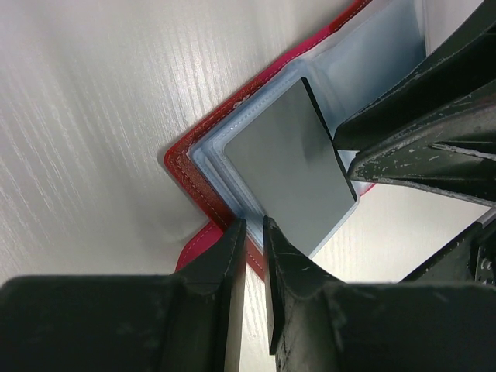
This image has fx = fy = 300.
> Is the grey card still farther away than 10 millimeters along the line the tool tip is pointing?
Yes
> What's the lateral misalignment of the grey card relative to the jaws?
Taken left-right from the claw, the grey card is located 14 millimeters to the right.
